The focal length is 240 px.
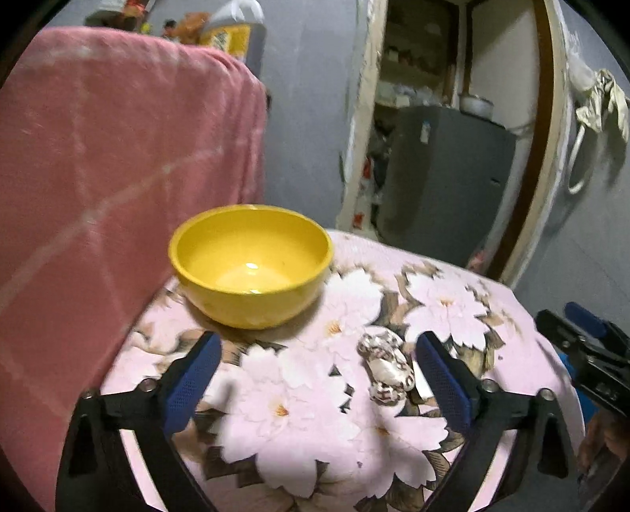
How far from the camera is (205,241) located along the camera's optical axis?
0.226m

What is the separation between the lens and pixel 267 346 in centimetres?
18.4

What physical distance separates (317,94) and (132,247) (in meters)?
0.524

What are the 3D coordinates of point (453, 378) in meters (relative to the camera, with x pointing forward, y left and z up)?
(0.068, -0.049, -0.043)

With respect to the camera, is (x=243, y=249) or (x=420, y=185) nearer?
(x=243, y=249)

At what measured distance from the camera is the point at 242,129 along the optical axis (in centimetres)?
32.4

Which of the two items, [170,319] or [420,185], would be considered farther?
[420,185]

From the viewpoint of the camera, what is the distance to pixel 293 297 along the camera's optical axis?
0.164 metres

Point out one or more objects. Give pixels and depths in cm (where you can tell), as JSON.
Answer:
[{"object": "pink flowered tablecloth", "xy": [299, 399], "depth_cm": 14.9}, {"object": "yellow bowl", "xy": [252, 264], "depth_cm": 25.8}, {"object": "pink checked cloth", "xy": [117, 157]}, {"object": "crumpled patterned wrapper", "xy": [386, 365], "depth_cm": 15.9}]

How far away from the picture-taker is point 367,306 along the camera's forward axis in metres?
0.223

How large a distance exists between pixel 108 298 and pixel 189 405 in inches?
5.09

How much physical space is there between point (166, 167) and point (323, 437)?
25.1cm

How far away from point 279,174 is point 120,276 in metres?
0.502

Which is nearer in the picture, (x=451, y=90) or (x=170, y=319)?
(x=170, y=319)

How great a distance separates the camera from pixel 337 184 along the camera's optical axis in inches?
24.01

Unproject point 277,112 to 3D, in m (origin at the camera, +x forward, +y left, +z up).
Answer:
(0.510, 0.091, 0.346)

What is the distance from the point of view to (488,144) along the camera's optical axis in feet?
2.651

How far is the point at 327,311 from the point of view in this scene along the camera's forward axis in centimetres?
22.1
